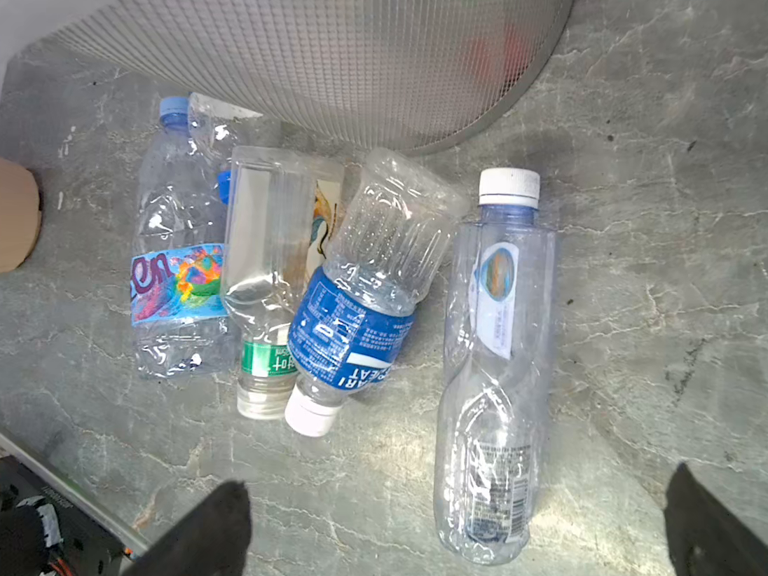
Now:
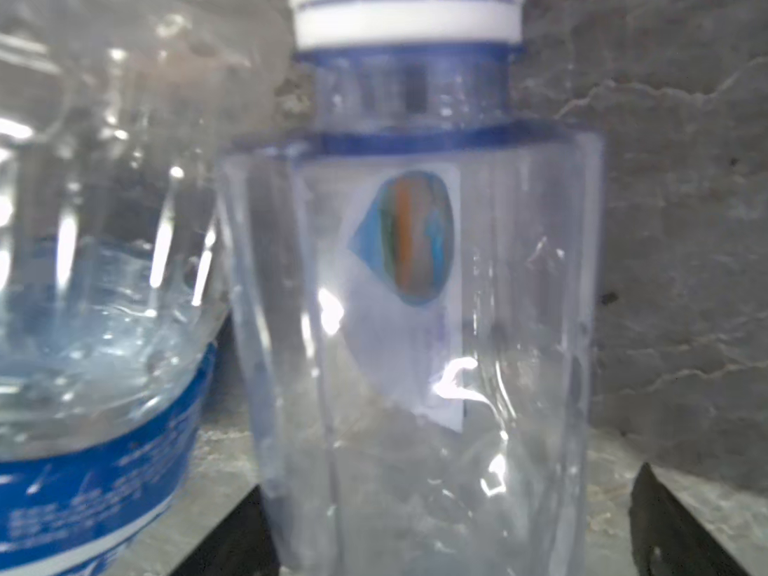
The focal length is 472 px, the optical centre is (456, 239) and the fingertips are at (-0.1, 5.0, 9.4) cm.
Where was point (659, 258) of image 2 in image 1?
[586, 287]
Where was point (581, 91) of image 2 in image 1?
[561, 227]
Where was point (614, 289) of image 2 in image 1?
[571, 298]
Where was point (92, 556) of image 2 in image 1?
[375, 366]
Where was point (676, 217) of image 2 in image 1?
[592, 272]
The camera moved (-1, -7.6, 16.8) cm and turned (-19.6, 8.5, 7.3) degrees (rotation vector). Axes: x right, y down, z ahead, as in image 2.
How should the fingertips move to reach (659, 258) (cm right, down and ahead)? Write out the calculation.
Match in image 1: (586, 287)
Lens distortion: small
Corrected for the turn = (586, 287) rotated by (19.6, -8.5, -7.3) degrees = (510, 112)
Disparity in x = 510 - 659 = -149 px
Pixels from centre = 510 - 456 = 54 px
Depth = (focal length * move right - pixels from centre * move ahead) / disparity = (472 * (-1) - 54 * 16.8) / (-149) = (-472 - 907.2) / (-149) = -1379.2 / (-149) = 9.3 cm
Right of the camera = (x - centre x) * depth / focal length = (659 - 456) * 9.3 / 472 = 4.0 cm
Down from the camera = (y - centre y) * depth / focal length = (258 - 239) * 9.3 / 472 = 0.4 cm
Offset = (right, down, depth) - fingertips = (4.0, 0.4, 9.3) - (-0.1, 5.0, 9.4) = (4.1, -4.6, -0.1) cm
Between the fingers? no
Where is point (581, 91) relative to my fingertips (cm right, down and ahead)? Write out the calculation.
Match in image 1: (561, 227)
Lens distortion: small
Corrected for the turn = (561, 227) rotated by (19.6, -8.5, -7.3) degrees = (481, 50)
Disparity in x = 481 - 581 = -100 px
Pixels from centre = 481 - 456 = 25 px
Depth = (focal length * move right - pixels from centre * move ahead) / disparity = (472 * (-1) - 25 * 16.8) / (-100) = (-472 - 420) / (-100) = -892 / (-100) = 8.9 cm
Right of the camera: about 2.3 cm
Down from the camera: about -2.6 cm
Offset = (right, down, depth) - fingertips = (2.3, -2.6, 8.9) - (-0.1, 5.0, 9.4) = (2.4, -7.6, -0.5) cm
Between the fingers? no
